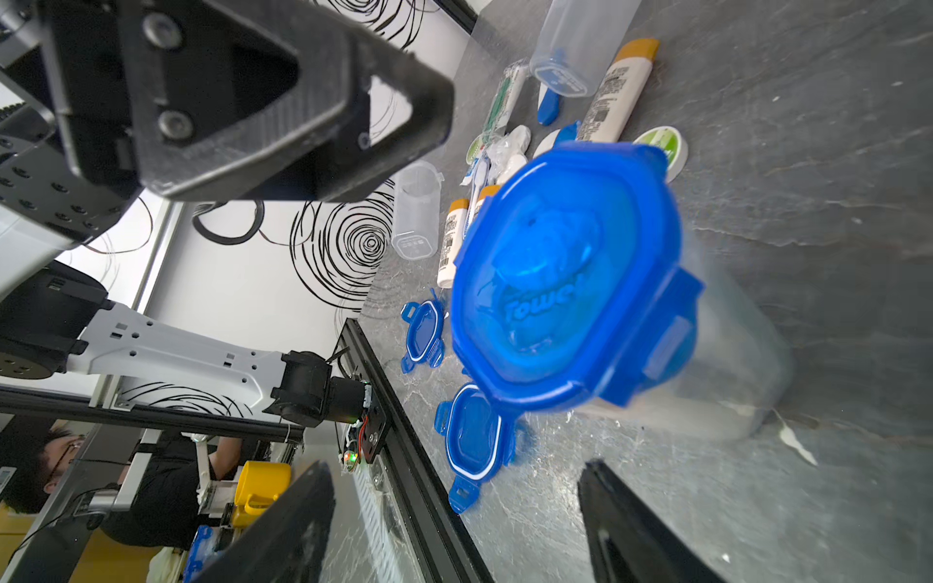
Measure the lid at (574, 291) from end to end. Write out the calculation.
True size ≈ 7.8 cm
Edges: (565, 142), (582, 401)
Apparent size = √((582 − 565)² + (401 − 142)²) = 260 px
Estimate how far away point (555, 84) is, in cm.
33.9
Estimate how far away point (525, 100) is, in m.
0.435
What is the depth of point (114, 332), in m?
0.341
